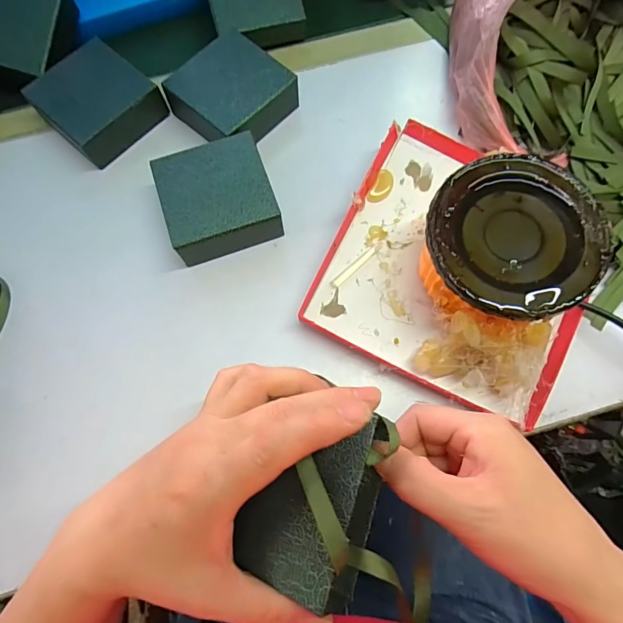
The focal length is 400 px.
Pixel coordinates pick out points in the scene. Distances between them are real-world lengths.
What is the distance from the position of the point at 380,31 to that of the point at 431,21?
0.06 meters

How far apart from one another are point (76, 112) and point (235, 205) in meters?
0.18

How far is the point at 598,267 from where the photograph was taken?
25.6 cm

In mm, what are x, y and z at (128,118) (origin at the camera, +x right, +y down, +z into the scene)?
(-171, -181, 373)

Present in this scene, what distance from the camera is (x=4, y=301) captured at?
1.106ft

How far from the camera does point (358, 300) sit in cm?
33.2

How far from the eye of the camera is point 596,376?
318mm

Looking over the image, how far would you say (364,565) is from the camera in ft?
0.69

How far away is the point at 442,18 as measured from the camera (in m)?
0.43

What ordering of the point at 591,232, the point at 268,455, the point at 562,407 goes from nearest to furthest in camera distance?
the point at 268,455
the point at 591,232
the point at 562,407

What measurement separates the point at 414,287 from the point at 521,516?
193mm

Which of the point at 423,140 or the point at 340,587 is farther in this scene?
the point at 423,140

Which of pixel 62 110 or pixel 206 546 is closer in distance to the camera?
pixel 206 546

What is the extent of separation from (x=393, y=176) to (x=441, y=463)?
0.786 ft

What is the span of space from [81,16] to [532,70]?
1.494ft

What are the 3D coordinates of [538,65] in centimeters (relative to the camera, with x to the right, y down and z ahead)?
(19.9, -21.5, 34.8)

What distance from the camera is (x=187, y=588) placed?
18.1cm

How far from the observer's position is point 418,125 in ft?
1.16

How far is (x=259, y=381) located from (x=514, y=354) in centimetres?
17.5

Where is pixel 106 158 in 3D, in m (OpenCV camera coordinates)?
(-0.196, -0.146, 0.380)

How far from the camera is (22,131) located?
401 mm

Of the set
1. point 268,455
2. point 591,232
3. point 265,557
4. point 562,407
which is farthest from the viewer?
point 562,407
